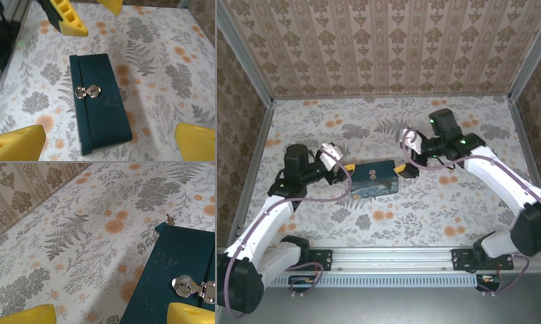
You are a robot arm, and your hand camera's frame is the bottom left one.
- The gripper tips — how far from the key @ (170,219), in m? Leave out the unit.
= 0.364
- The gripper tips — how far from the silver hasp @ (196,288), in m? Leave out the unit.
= 0.107
